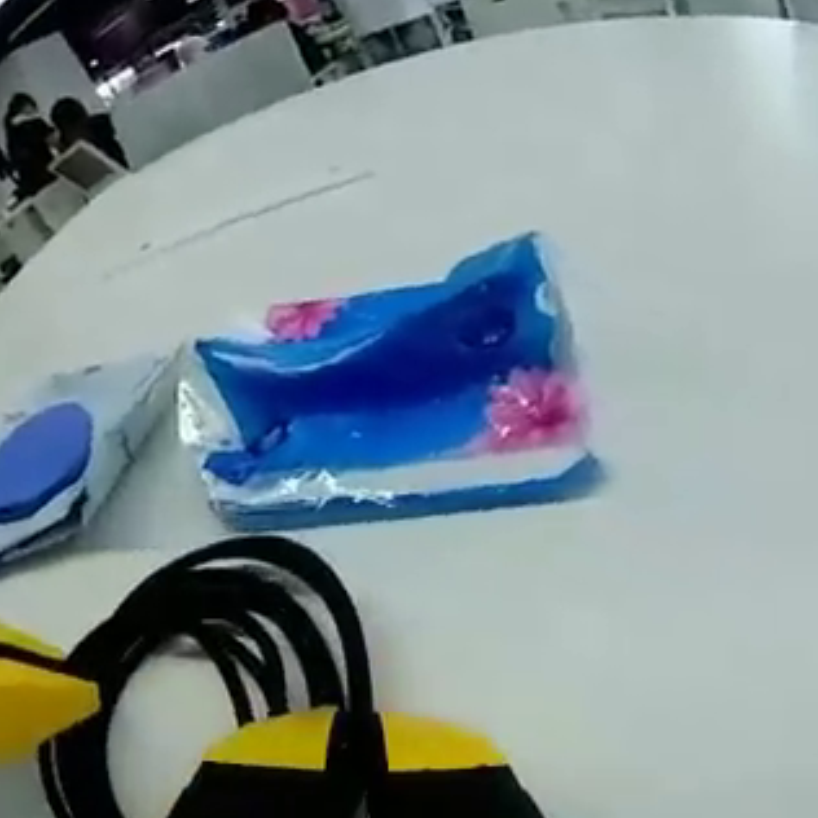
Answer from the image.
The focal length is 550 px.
Q1. Edge to edge, how wide is the blue tissue pack, in mm?
A1. Close to 132mm.

Q2. I'd like the distance from the camera to the blue tissue pack. (in mm)
A2. The blue tissue pack sits about 178mm away.

